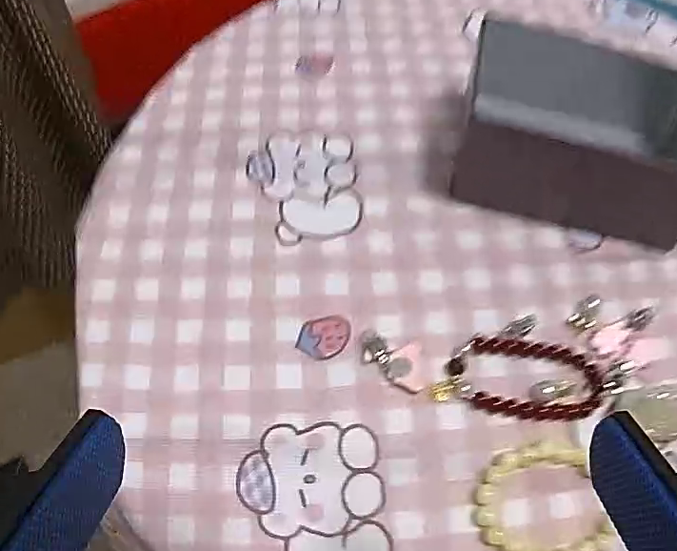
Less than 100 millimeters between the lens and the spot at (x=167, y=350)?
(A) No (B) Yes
A
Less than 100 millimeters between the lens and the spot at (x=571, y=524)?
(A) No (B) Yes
A
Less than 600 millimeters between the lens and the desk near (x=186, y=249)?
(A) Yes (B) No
A
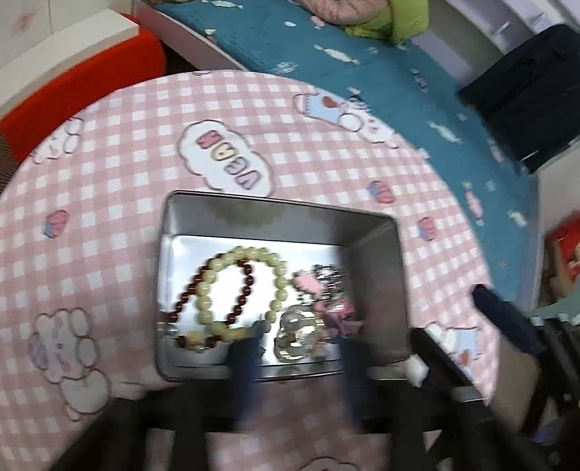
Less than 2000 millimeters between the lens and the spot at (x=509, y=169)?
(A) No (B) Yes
B
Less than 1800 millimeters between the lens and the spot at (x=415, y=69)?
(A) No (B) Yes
B
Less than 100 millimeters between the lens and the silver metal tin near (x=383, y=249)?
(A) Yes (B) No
B
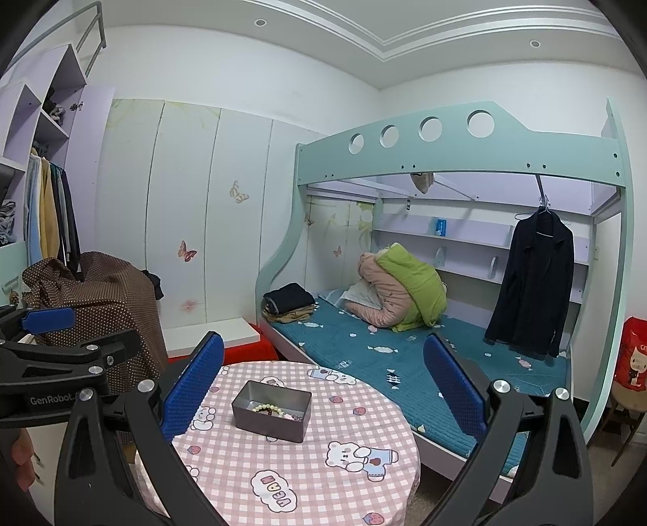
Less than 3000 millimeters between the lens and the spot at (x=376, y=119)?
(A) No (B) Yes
B
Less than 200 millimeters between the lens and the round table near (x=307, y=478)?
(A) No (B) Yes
A
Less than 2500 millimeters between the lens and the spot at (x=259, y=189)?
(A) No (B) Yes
B
